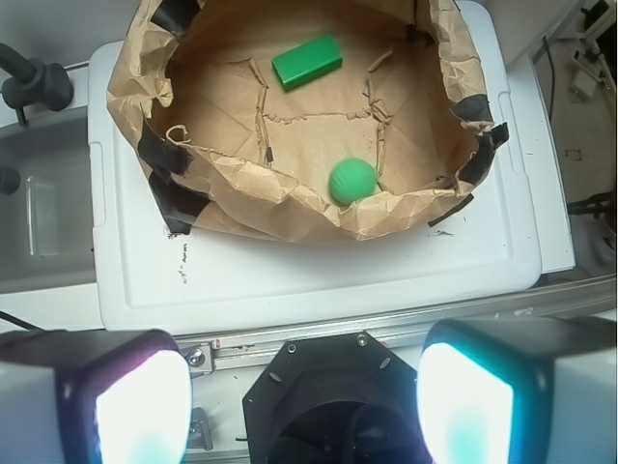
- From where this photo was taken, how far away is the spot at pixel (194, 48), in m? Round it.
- ~0.30 m
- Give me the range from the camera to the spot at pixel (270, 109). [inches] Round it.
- ~12 in
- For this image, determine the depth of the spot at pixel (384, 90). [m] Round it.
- ~0.30 m
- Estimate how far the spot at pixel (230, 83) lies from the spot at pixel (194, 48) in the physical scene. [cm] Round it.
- ~5 cm
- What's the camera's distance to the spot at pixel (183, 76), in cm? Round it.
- ~30 cm
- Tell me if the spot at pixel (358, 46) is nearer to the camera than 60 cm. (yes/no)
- yes
